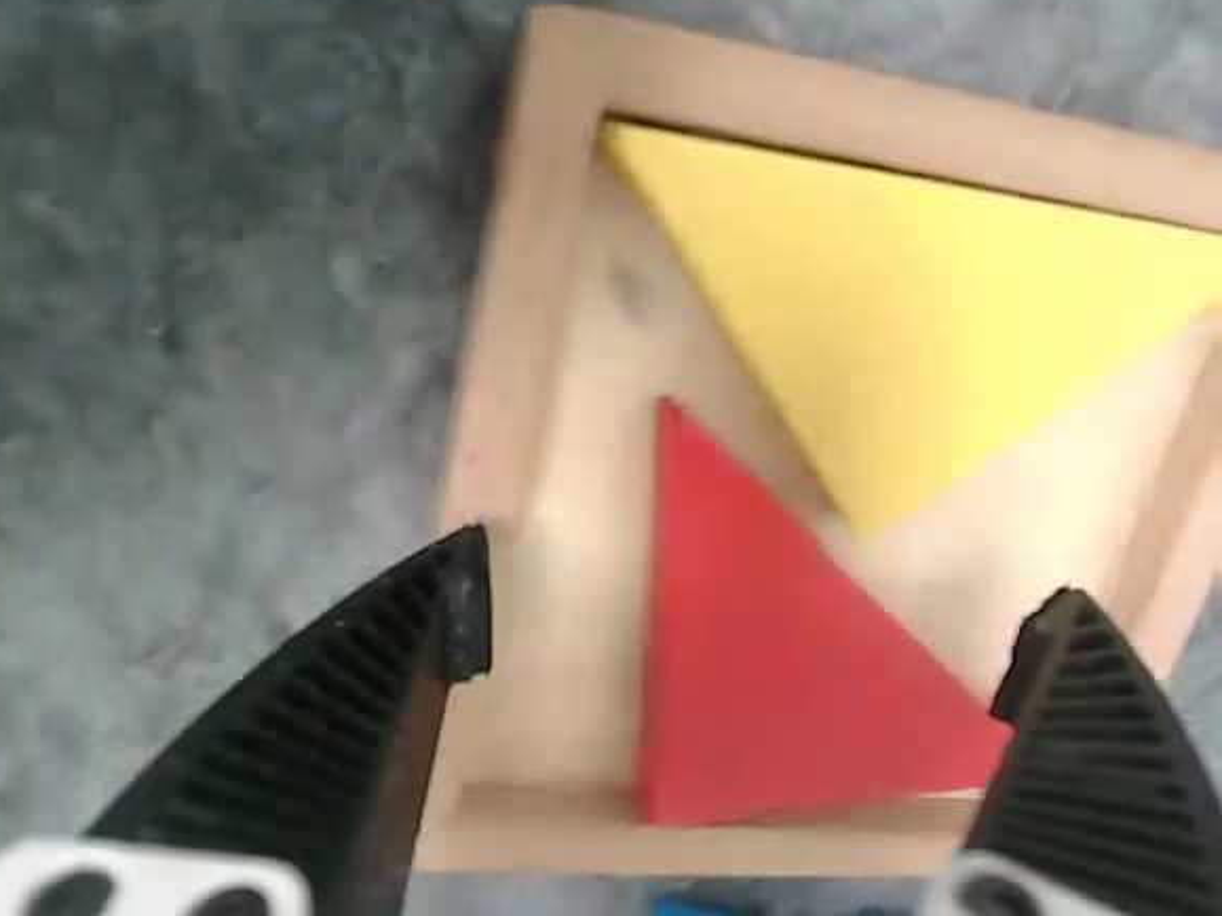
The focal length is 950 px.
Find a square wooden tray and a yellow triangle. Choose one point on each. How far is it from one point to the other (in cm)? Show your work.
Square wooden tray: at (592, 323), depth: about 12.8 cm
Yellow triangle: at (914, 315), depth: about 13.2 cm
Difference in the image plane: about 4.5 cm
Depth difference = 13.2 - 12.8 = 0.4 cm
Distance = sqrt(difference in the image plane^2 + depth difference^2) = sqrt(4.5^2 + 0.4^2) = 4.5 cm
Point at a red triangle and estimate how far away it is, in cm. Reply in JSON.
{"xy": [792, 699], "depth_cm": 14.7}
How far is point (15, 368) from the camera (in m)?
0.120
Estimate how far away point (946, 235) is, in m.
0.129
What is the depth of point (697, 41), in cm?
11.4
